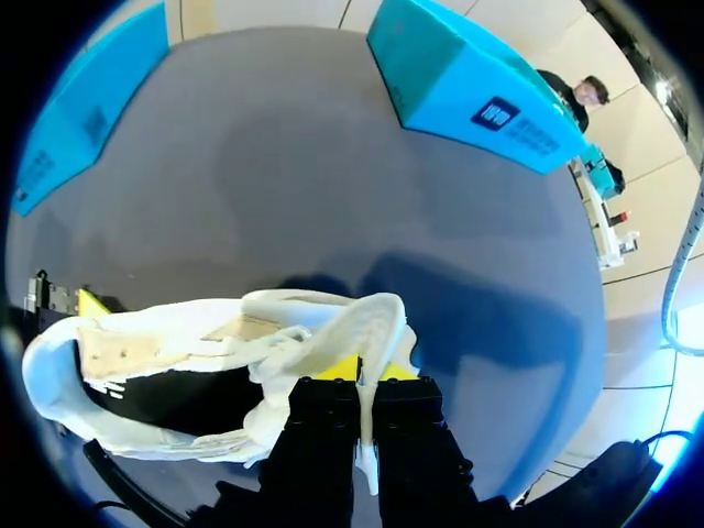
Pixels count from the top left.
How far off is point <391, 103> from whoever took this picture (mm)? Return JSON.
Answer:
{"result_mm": 245}
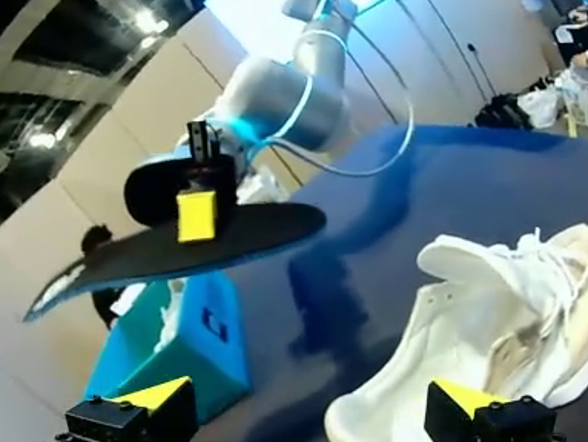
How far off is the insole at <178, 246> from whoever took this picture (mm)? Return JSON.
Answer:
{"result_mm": 197}
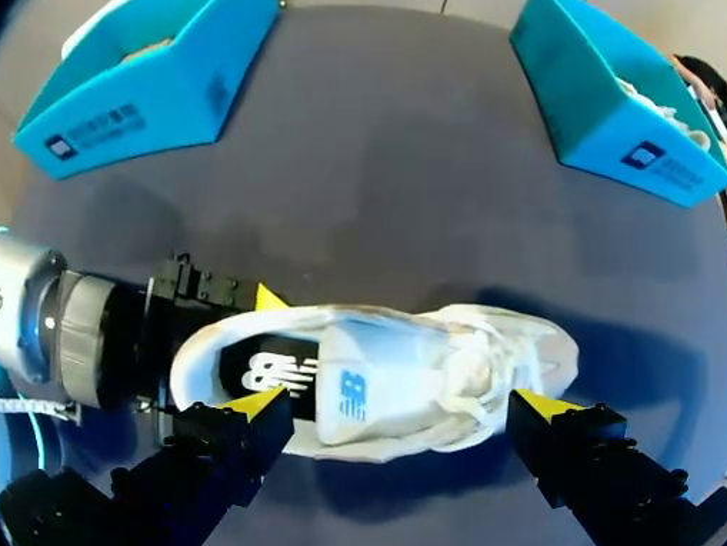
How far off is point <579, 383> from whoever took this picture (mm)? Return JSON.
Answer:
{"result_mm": 235}
